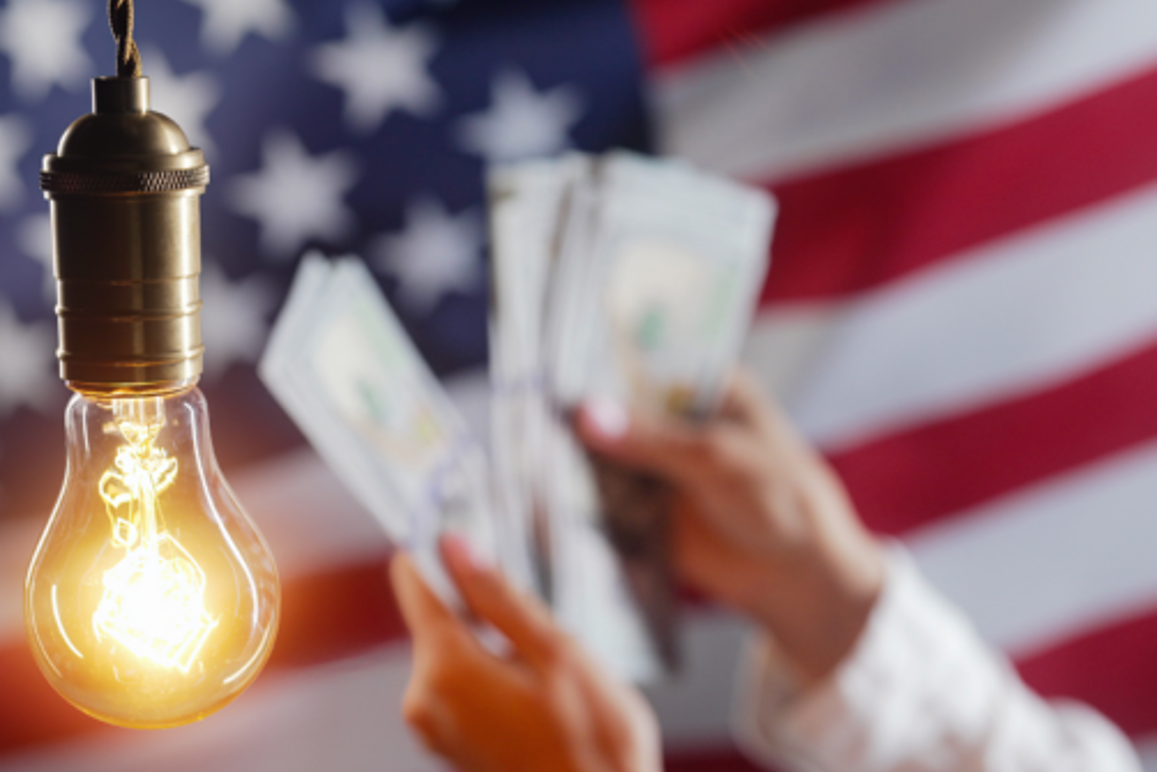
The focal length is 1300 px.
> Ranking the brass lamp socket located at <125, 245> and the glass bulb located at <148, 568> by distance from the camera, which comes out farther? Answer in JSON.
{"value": "glass bulb"}
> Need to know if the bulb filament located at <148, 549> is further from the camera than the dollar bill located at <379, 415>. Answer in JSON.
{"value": false}
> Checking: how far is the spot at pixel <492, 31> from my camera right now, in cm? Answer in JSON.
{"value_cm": 47.1}
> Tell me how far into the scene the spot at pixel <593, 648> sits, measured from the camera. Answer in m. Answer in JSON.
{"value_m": 0.498}
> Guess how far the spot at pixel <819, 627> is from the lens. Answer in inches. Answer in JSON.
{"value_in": 20.0}
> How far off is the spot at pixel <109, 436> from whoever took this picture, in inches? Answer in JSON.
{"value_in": 13.6}
